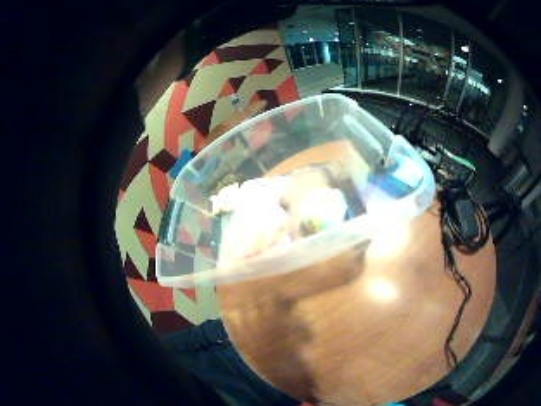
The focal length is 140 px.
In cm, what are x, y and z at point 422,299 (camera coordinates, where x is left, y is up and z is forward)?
(-24.9, -18.7, 10.3)

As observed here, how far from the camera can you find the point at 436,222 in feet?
0.472

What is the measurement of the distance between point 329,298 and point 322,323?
58 millimetres

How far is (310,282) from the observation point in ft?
0.826

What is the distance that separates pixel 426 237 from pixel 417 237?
0.022m

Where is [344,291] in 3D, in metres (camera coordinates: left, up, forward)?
(-0.126, -0.170, 0.206)

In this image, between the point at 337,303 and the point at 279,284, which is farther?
the point at 279,284

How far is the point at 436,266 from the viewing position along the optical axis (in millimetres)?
111

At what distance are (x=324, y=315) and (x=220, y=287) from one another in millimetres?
294

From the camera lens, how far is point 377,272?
18.7 centimetres

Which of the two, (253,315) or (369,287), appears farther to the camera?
(253,315)

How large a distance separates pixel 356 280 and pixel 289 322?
0.166 meters

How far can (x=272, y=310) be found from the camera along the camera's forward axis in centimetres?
25.9

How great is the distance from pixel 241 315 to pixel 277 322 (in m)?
0.105

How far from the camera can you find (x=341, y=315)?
18.4 centimetres

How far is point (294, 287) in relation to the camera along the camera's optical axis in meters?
0.262

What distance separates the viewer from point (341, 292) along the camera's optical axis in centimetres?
20.8

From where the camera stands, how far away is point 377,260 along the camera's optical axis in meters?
0.197

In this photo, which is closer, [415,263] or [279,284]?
[415,263]

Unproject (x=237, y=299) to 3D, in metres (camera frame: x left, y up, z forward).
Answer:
(0.106, -0.244, 0.315)

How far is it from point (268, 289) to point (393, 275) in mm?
265
